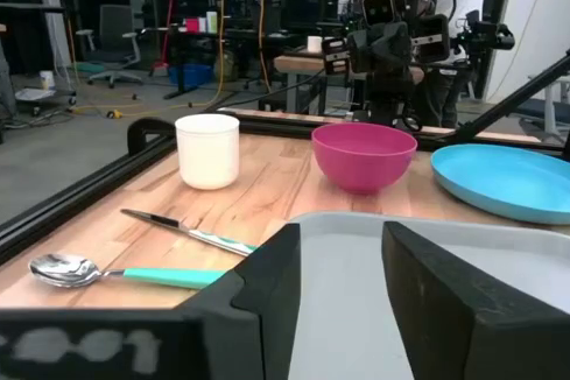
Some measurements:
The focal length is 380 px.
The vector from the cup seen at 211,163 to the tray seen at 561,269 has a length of 42.7 cm.
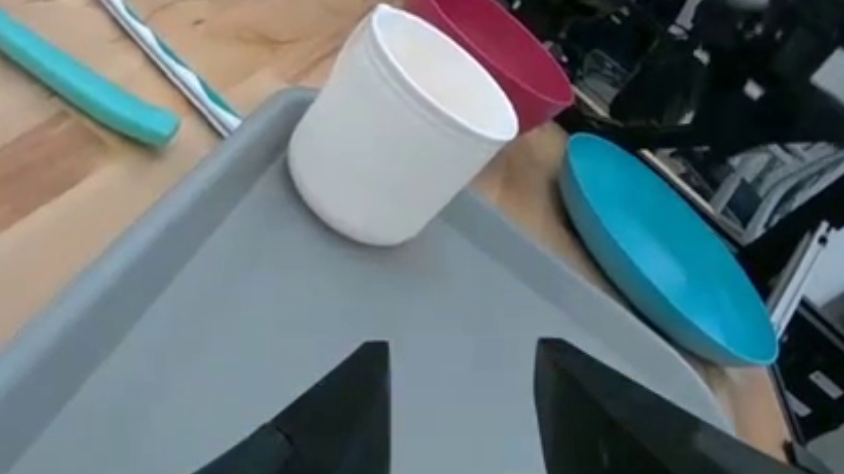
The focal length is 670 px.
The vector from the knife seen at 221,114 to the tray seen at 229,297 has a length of 11.0 cm.
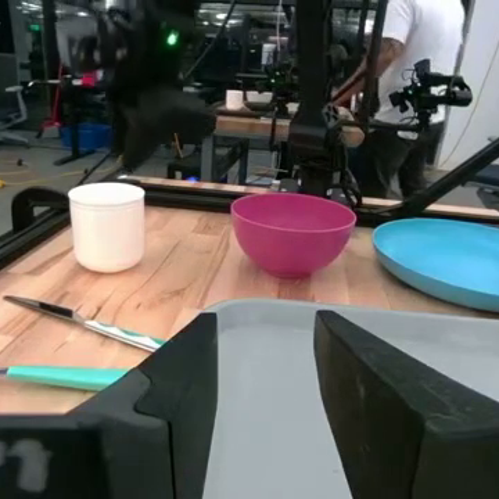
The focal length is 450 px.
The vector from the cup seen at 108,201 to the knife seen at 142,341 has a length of 20.9 cm.
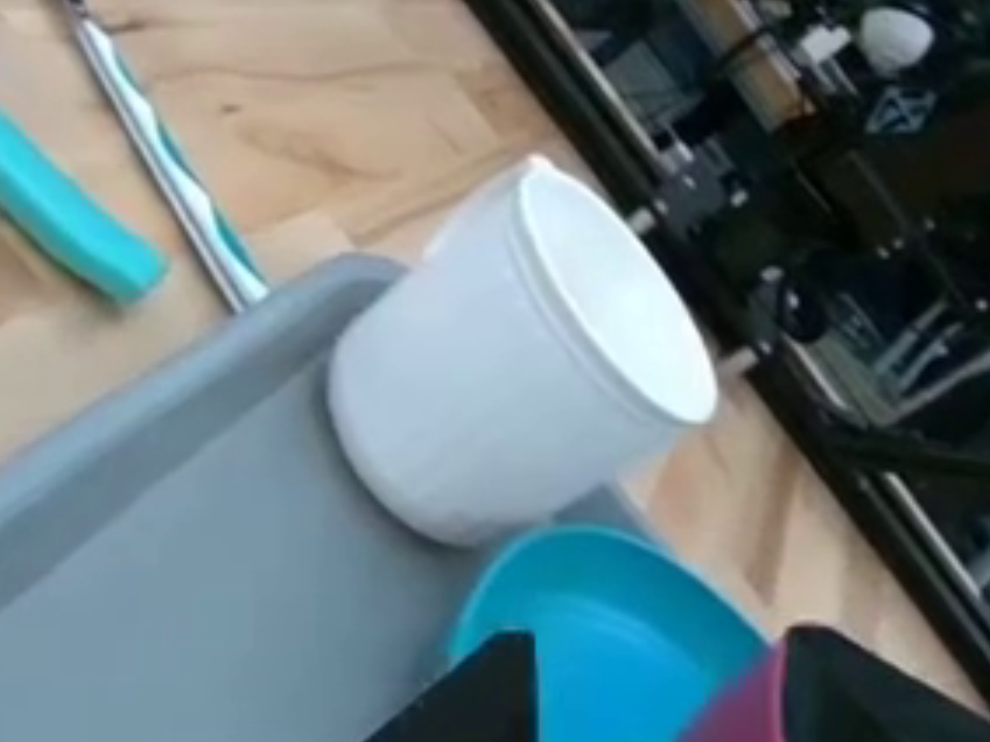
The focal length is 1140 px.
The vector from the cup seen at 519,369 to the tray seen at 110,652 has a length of 12.0 cm.
